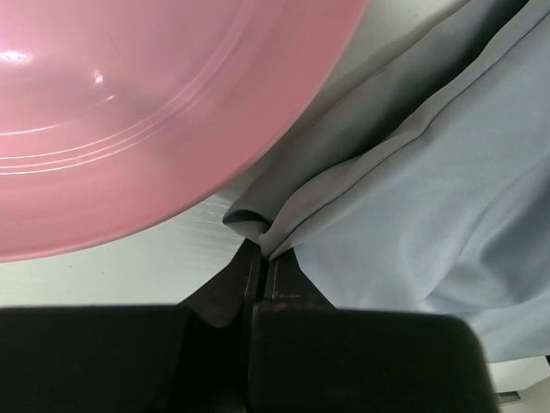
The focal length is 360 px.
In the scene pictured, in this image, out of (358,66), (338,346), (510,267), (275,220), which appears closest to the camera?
(338,346)

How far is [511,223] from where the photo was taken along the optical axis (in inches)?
8.92

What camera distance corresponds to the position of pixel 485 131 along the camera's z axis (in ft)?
0.534

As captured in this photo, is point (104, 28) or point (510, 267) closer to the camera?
point (104, 28)

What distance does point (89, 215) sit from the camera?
11.3 centimetres

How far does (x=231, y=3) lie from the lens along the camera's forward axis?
10.2 centimetres

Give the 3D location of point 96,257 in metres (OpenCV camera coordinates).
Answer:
(-0.077, 0.022, 0.156)

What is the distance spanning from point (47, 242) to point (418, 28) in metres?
0.136

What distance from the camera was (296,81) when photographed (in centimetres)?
10.0

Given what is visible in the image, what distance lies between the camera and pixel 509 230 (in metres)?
0.230

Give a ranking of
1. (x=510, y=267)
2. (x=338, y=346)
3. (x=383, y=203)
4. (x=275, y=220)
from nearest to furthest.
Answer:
1. (x=338, y=346)
2. (x=275, y=220)
3. (x=383, y=203)
4. (x=510, y=267)

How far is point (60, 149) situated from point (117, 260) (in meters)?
0.059

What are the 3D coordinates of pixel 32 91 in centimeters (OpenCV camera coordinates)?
(-7.1, -3.3, 10.5)

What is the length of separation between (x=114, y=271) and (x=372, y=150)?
0.414 ft

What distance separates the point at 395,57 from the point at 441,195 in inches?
3.39

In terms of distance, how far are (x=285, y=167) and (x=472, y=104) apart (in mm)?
83

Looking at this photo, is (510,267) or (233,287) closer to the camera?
(233,287)

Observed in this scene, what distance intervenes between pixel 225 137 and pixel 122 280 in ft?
0.326

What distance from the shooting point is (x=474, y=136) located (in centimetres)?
16.3

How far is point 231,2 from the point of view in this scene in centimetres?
10.2

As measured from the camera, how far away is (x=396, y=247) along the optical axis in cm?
20.5

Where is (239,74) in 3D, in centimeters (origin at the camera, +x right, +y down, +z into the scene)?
(-1.1, -4.0, 11.0)
